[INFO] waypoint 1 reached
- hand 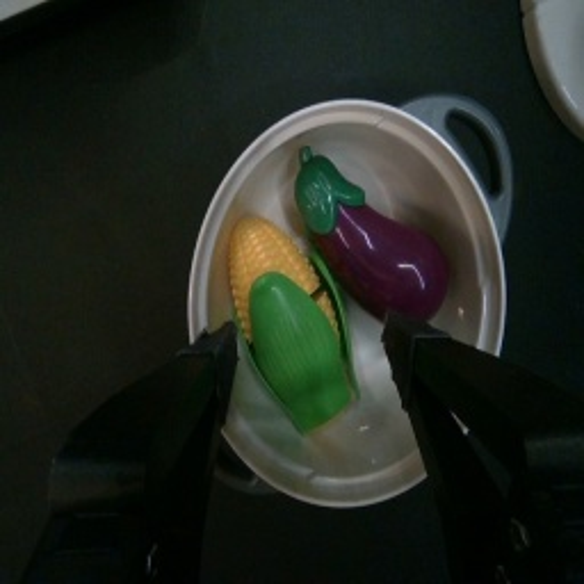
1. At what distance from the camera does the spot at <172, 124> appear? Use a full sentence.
The spot at <172, 124> is at a depth of 6.9 inches.
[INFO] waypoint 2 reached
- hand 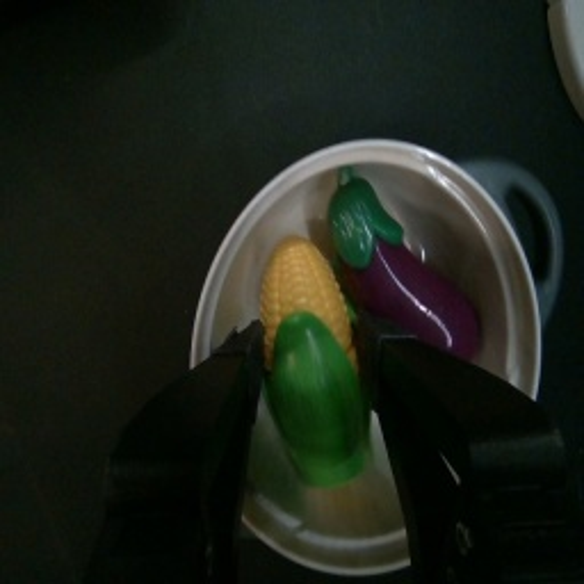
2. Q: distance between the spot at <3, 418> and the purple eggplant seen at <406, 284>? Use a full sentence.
The segment joining the spot at <3, 418> and the purple eggplant seen at <406, 284> has a length of 7.5 inches.
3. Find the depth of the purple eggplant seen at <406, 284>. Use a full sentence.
The z-distance from the camera to the purple eggplant seen at <406, 284> is 5.3 inches.
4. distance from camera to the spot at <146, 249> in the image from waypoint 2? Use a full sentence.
The depth at the spot at <146, 249> in the image from waypoint 2 is 6.4 inches.
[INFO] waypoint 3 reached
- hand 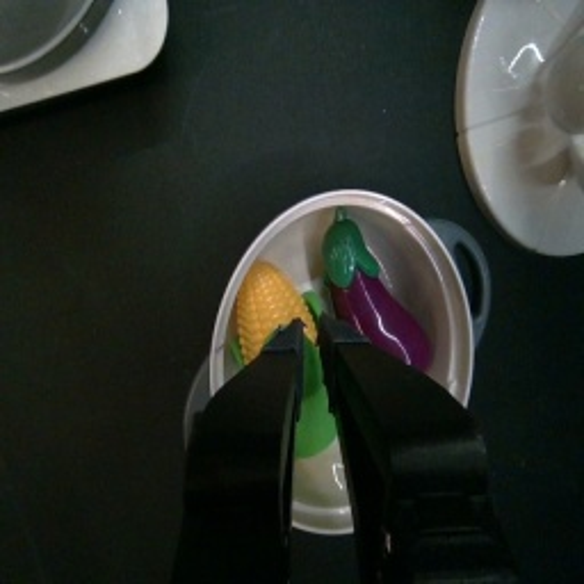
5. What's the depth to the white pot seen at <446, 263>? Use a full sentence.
The image puts the white pot seen at <446, 263> at a depth of 6.2 inches.
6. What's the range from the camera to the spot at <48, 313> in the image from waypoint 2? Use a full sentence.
The camera's distance to the spot at <48, 313> in the image from waypoint 2 comes out to 6.5 inches.
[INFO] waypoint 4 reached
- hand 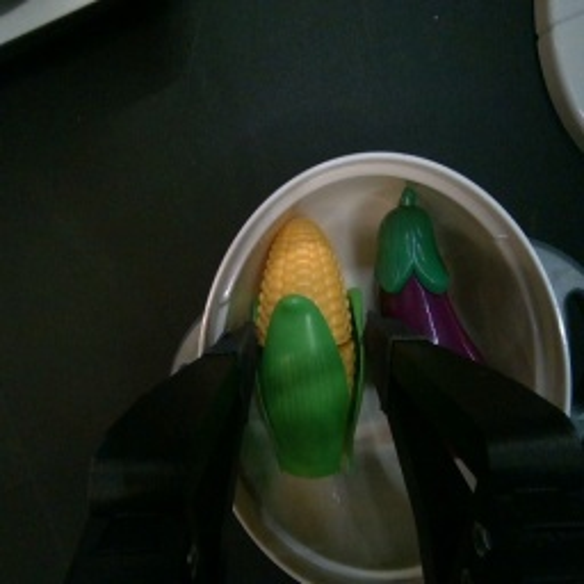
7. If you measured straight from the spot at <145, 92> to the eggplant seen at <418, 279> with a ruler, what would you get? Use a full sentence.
In the real scene, the spot at <145, 92> and the eggplant seen at <418, 279> are separated by 5.2 inches, point to point.
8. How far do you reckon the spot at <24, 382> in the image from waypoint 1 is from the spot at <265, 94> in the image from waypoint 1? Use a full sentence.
The direct distance between the spot at <24, 382> in the image from waypoint 1 and the spot at <265, 94> in the image from waypoint 1 works out to 6.6 inches.
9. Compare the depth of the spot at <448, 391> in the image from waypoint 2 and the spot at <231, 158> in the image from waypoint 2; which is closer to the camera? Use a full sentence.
The nearer to the camera, of the spot at <448, 391> in the image from waypoint 2 and the spot at <231, 158> in the image from waypoint 2, is the spot at <448, 391> in the image from waypoint 2.
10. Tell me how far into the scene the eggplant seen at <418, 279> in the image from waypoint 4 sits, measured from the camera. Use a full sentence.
The distance from the camera to the eggplant seen at <418, 279> in the image from waypoint 4 is 5.0 inches.
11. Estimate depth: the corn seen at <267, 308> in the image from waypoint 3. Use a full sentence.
The distance between the lens and the corn seen at <267, 308> in the image from waypoint 3 is 5.8 inches.
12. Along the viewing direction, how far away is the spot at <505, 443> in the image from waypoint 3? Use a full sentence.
From the lens, the spot at <505, 443> in the image from waypoint 3 is about 9.0 inches away.
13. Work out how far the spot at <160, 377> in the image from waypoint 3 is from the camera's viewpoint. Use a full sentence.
Seen from the camera, the spot at <160, 377> in the image from waypoint 3 lies at a depth of 7.6 inches.
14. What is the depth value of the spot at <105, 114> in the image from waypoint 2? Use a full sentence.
The distance from the camera to the spot at <105, 114> in the image from waypoint 2 is 6.1 inches.
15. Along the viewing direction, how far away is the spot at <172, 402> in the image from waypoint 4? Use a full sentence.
In camera coordinates, the spot at <172, 402> in the image from waypoint 4 has a depth of 3.4 inches.
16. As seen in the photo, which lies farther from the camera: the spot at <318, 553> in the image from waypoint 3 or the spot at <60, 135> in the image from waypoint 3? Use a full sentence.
Between the spot at <318, 553> in the image from waypoint 3 and the spot at <60, 135> in the image from waypoint 3, the more distant from the lens is the spot at <318, 553> in the image from waypoint 3.
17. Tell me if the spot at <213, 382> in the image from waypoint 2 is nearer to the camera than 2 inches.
No
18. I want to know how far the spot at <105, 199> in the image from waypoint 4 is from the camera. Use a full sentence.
The camera sees the spot at <105, 199> in the image from waypoint 4 at a depth of 6.5 inches.
